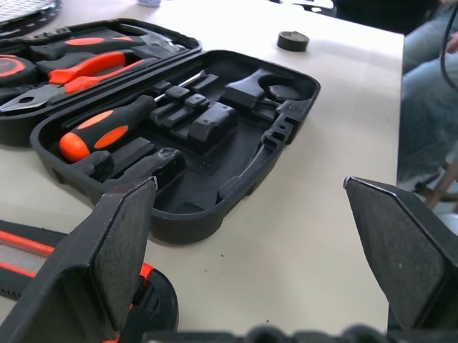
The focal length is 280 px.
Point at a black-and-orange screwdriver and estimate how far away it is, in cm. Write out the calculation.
Location: (107, 128)
Endpoints: (107, 111), (120, 138)
Apparent size = √((120 - 107)² + (138 - 111)²) = 30 px
Real size ≈ 2.3 cm
Depth = focal length × real size / apparent size = 280 × 2.3 / 30 = 21.5 cm
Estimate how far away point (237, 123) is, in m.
0.258
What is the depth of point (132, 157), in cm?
19.3
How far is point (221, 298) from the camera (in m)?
0.142
